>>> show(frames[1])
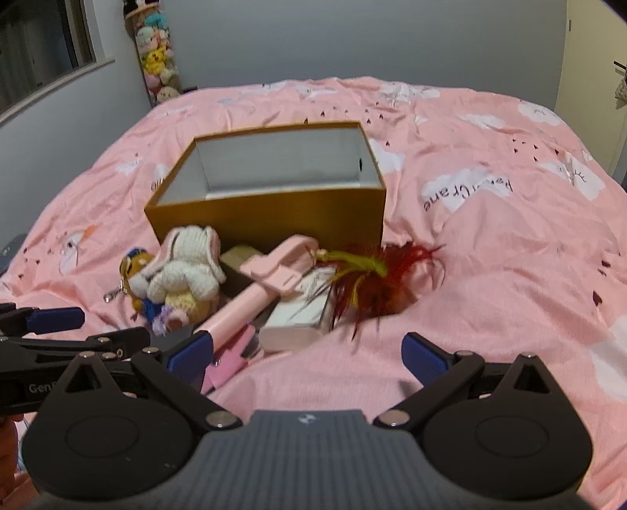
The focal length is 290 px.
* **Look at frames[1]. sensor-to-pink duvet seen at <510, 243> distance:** 0.27 m
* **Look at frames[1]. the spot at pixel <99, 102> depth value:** 1.29 m
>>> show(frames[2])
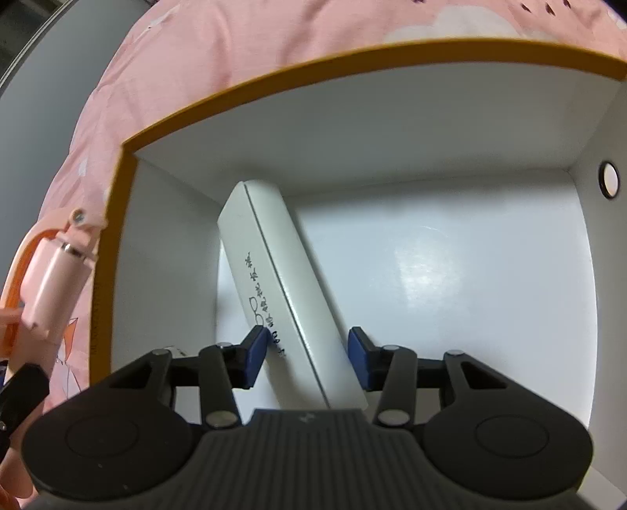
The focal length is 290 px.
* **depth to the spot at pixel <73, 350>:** 0.27 m
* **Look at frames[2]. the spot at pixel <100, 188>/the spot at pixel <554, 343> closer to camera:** the spot at pixel <554, 343>
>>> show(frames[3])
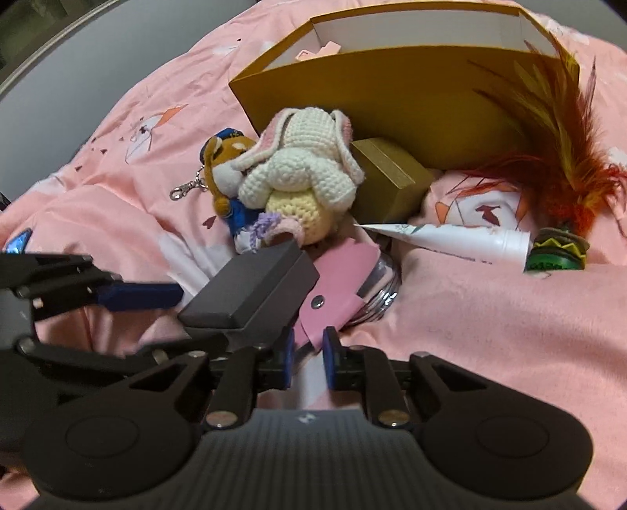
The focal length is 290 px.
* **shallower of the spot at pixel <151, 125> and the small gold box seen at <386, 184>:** the small gold box seen at <386, 184>
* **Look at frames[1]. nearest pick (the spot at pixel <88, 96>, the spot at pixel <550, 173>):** the spot at pixel <550, 173>
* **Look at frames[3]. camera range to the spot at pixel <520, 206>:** 0.17 m
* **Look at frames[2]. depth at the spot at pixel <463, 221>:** 0.17 m
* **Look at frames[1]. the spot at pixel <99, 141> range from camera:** 1.37 m
